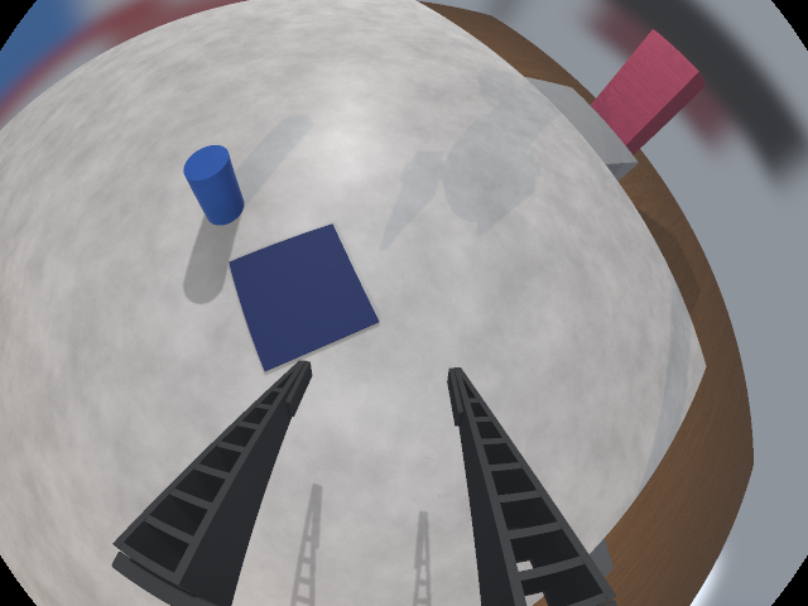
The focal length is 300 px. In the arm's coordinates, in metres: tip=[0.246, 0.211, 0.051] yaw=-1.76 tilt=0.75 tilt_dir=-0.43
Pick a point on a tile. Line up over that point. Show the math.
Tile: at (301, 296)
Going straight down, the gripper lands at: (364, 381)
Gap right in the image: about -0.048 m
Gap up in the image: about 0.054 m
Image right, in the arm's axes = (cos(yaw), sin(yaw)) = (cos(-1.76), sin(-1.76)) = (-0.188, -0.982)
Image up, in the arm's axes = (-sin(yaw), cos(yaw)) = (0.982, -0.188)
Move = gap right * image right + gap up * image up = -0.048 * (-0.188, -0.982) + 0.054 * (0.982, -0.188) = (0.062, 0.037) m
New position = tip + move = (0.246, 0.211) + (0.062, 0.037) = (0.308, 0.248) m
Distance to move = sqrt(0.062^2 + 0.037^2) = 0.072 m
Lined up before moving (within 0.02 m)? 0.072 >= 0.02, so no
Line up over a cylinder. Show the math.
Cylinder: at (215, 184)
Going straight down, the gripper lands at: (364, 381)
Gap right in the image: about -0.117 m
Gap up in the image: about 0.110 m
Image right, in the arm's axes = (cos(yaw), sin(yaw)) = (cos(-1.76), sin(-1.76)) = (-0.188, -0.982)
Image up, in the arm's axes = (-sin(yaw), cos(yaw)) = (0.982, -0.188)
Move = gap right * image right + gap up * image up = -0.117 * (-0.188, -0.982) + 0.110 * (0.982, -0.188) = (0.130, 0.094) m
New position = tip + move = (0.246, 0.211) + (0.130, 0.094) = (0.376, 0.305) m
Distance to move = sqrt(0.130^2 + 0.094^2) = 0.160 m
Lined up before moving (within 0.02 m)? 0.160 >= 0.02, so no
